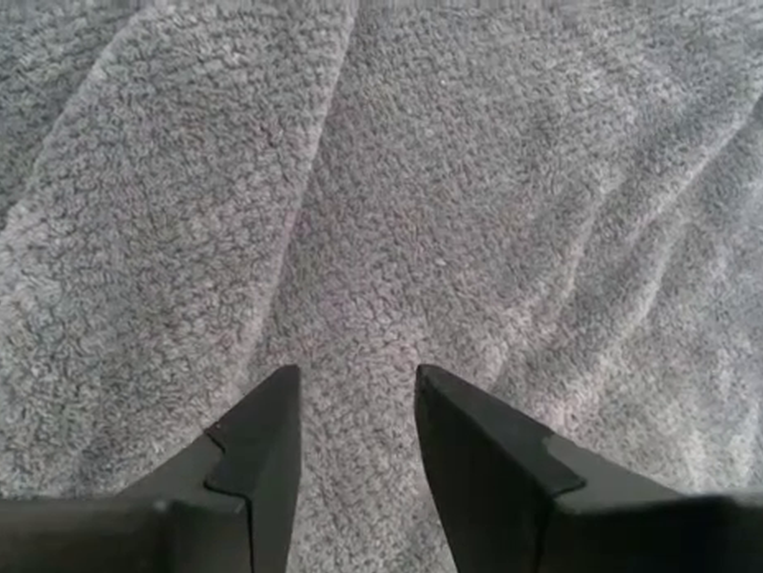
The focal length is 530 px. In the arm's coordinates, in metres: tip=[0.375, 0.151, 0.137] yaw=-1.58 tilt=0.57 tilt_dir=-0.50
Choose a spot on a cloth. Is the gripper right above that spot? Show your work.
Cloth: pixel (143, 200)
Going straight down, the gripper lands at: (254, 389)
Gap right in the picture ≈ -0.050 m
Gap up in the picture ≈ 0.077 m
Picture right, in the arm's axes = (cos(yaw), sin(yaw)) = (cos(-1.58), sin(-1.58)) = (-0.009, -1.000)
Picture up, in the arm's axes = (-sin(yaw), cos(yaw)) = (1.000, -0.009)
Move = gap right × picture right + gap up × picture up = -0.050 × (-0.009, -1.000) + 0.077 × (1.000, -0.009) = (0.077, 0.049) m
Target = tip + move = (0.375, 0.151) + (0.077, 0.049) = (0.452, 0.200) m
Length of the move = √(0.077² + 0.049²) = 0.091 m
Lined up (within 0.02 m)? 0.091 ≥ 0.02, so no
